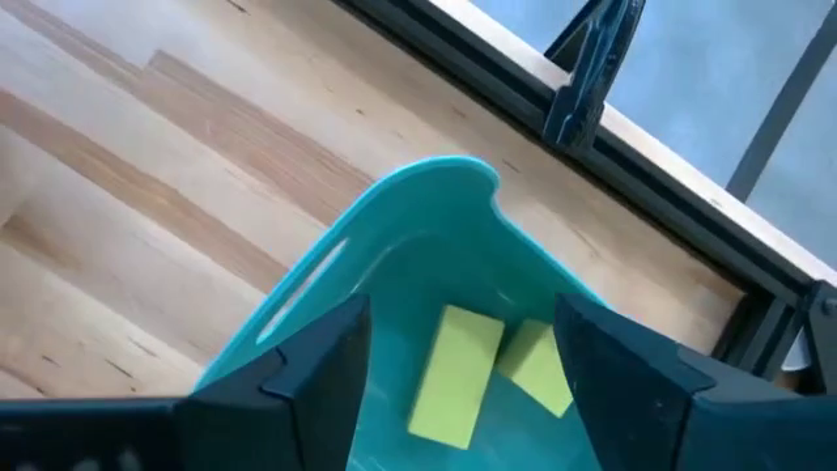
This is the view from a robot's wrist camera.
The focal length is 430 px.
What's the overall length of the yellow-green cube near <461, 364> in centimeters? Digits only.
6.0
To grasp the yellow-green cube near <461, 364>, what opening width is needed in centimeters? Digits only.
2.9
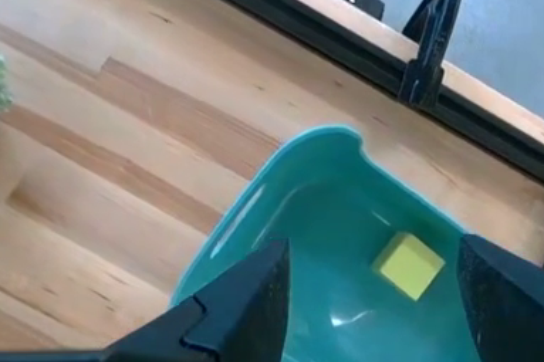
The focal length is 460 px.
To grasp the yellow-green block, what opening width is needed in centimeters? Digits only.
3.3
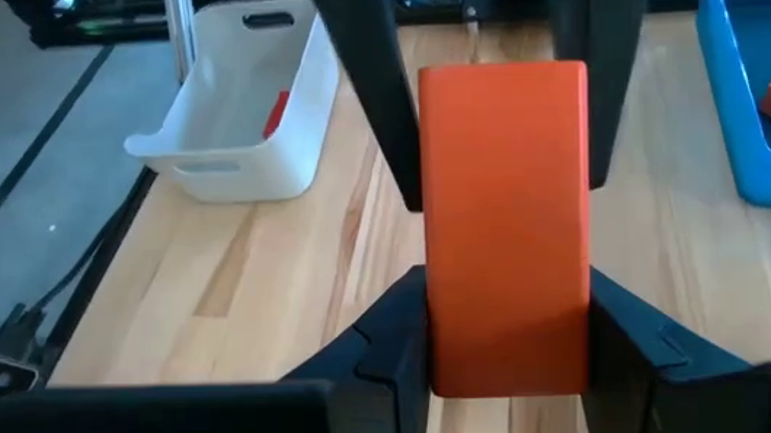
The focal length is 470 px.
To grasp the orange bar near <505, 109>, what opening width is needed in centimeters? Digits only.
2.9
